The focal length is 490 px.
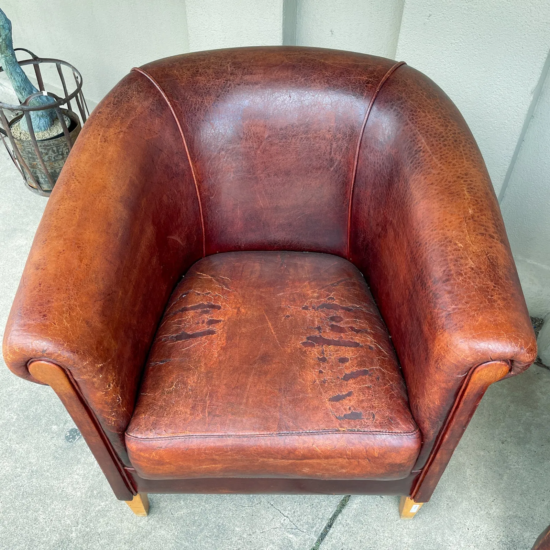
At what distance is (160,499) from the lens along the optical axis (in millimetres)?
1271

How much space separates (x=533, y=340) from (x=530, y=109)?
2.68 feet

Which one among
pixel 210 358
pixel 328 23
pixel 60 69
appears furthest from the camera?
pixel 60 69

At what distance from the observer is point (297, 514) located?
1.24 meters

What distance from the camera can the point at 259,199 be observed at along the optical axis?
4.06 feet

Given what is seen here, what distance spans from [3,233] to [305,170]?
1.45 meters

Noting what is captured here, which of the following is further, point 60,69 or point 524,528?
point 60,69

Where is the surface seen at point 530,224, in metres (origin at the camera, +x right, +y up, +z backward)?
(0.81, 0.16, -1.56)

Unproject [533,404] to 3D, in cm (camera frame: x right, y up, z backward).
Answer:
(78, -39, -147)

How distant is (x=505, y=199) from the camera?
61.6 inches

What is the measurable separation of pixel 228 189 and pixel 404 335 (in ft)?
1.81

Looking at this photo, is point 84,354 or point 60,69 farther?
point 60,69

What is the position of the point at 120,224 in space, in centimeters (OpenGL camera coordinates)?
(-31, 10, -98)

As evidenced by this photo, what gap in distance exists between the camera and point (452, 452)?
95cm

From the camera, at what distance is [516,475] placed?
4.32ft

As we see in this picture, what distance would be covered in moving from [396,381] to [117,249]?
616 mm

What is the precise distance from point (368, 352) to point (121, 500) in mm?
722

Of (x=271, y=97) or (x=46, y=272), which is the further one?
(x=271, y=97)

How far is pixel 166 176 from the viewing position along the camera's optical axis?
44.7 inches

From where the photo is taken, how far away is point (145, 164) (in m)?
1.08

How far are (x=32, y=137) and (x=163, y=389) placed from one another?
1260 mm

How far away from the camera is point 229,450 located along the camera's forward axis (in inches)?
36.5

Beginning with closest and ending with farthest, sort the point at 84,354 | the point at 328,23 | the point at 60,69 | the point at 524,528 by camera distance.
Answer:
the point at 84,354 < the point at 524,528 < the point at 328,23 < the point at 60,69
